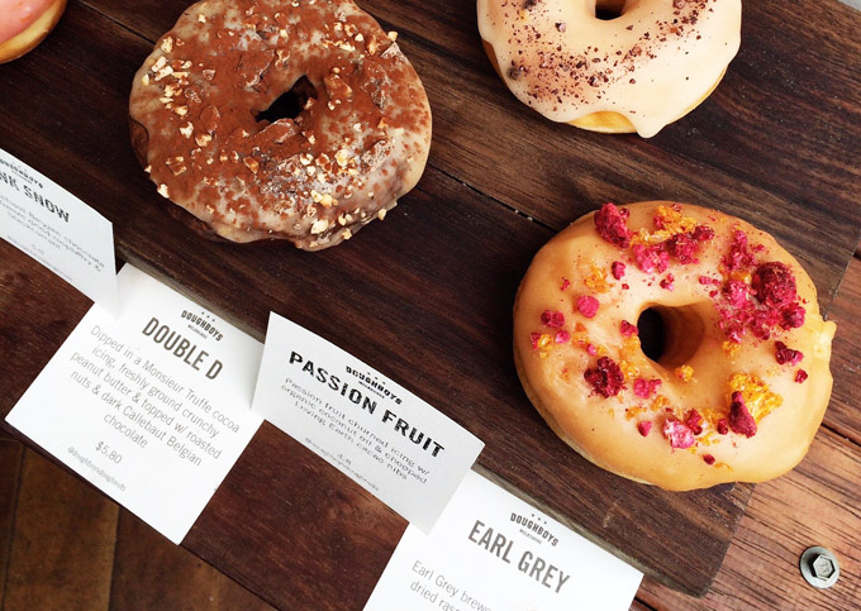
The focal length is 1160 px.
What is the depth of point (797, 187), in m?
0.362
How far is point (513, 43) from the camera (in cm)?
34.9
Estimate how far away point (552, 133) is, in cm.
36.5
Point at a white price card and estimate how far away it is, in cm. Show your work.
Pixel: (148, 401)
Opposite edges: (141, 272), (158, 530)
Apparent size = √((158 - 141)² + (530 - 272)²) = 259 px
Real size ≈ 7.8 cm
Depth = focal length × real size / apparent size = 1160 × 7.8 / 259 = 34.9 cm
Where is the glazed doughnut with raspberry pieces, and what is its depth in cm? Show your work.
Pixel: (702, 353)
Opposite edges: (524, 277), (823, 414)
Apparent size = √((823 - 524)² + (414 - 277)²) = 329 px
Real size ≈ 9.1 cm
Depth = focal length × real size / apparent size = 1160 × 9.1 / 329 = 32.1 cm
